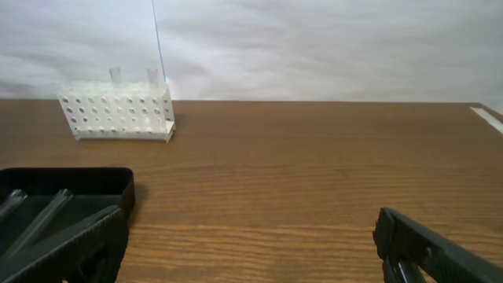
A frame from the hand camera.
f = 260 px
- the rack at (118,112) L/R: left
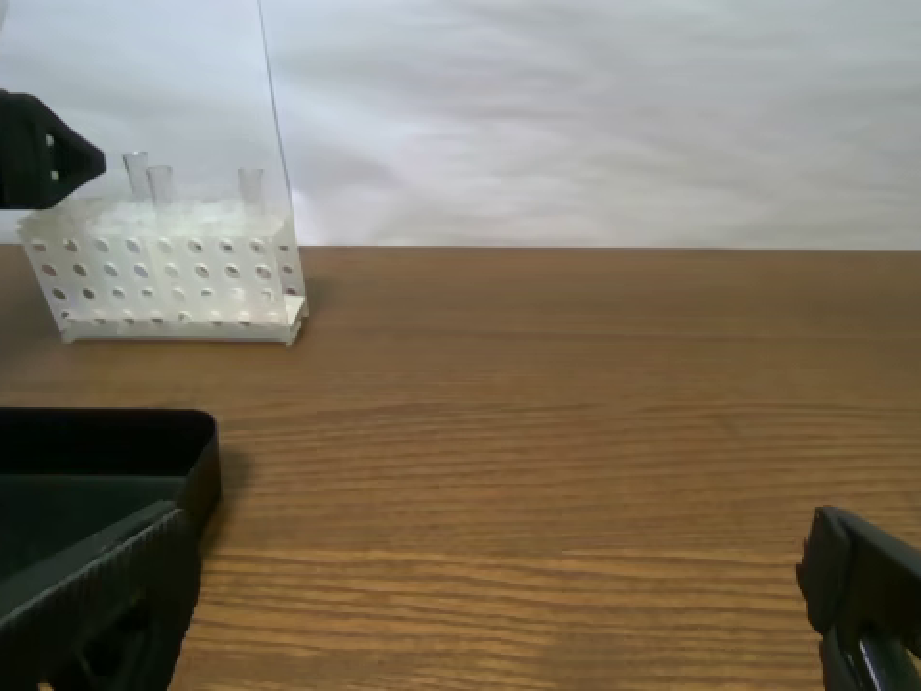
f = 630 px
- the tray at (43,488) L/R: left
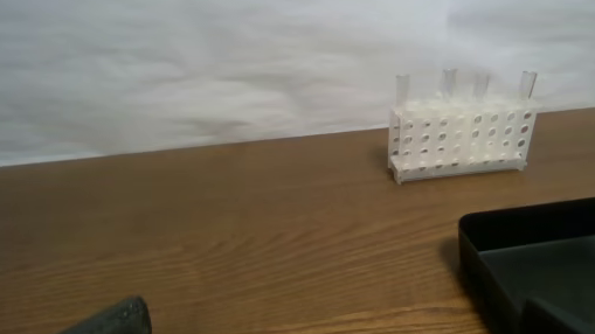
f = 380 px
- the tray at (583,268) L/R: right
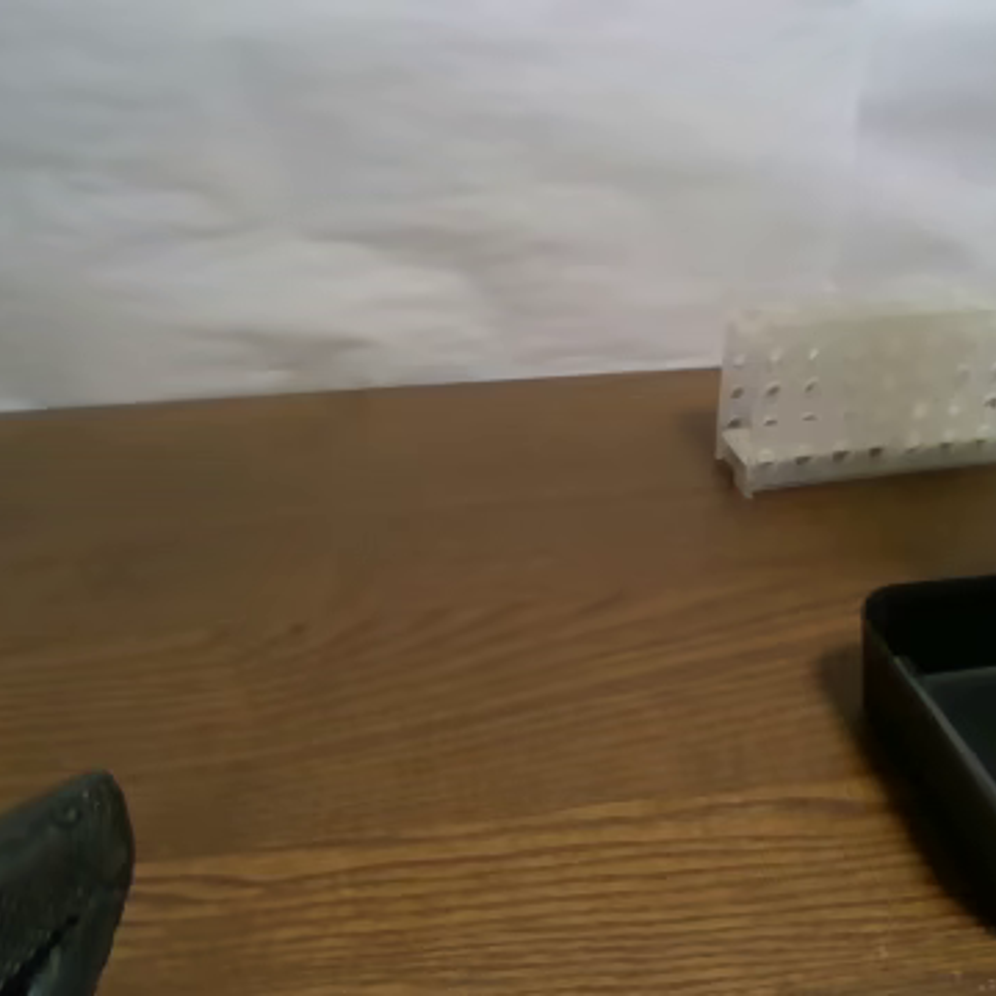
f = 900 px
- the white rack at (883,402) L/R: right
